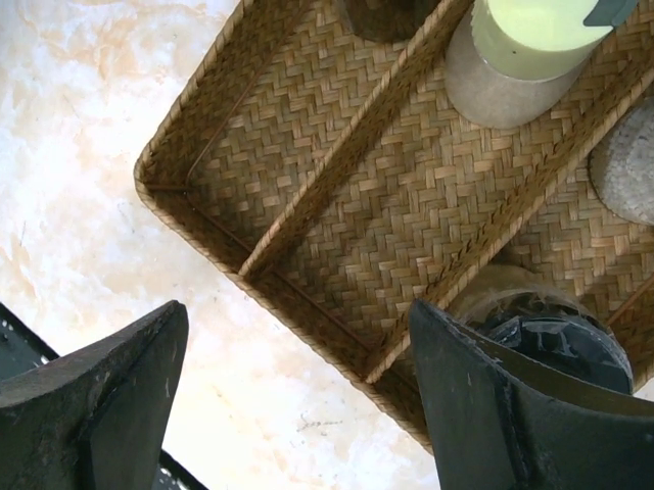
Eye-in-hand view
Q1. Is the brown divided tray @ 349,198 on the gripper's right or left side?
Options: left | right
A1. right

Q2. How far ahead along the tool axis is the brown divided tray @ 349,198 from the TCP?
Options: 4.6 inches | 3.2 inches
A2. 4.6 inches

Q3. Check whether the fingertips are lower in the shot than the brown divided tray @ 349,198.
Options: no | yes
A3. yes

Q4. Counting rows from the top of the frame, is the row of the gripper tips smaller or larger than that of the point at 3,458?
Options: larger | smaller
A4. smaller

